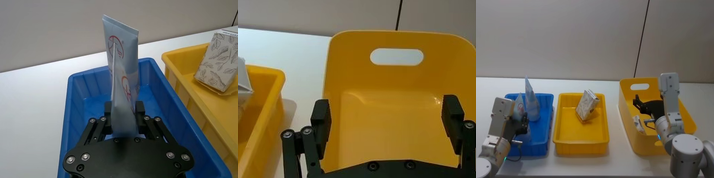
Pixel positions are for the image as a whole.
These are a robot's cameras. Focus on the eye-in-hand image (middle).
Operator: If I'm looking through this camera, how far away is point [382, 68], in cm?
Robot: 41
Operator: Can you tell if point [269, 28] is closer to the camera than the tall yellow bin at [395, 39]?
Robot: nope
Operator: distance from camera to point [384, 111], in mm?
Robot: 423
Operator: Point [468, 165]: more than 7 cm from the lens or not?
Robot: yep
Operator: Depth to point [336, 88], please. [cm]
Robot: 41
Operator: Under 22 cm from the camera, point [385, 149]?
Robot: nope
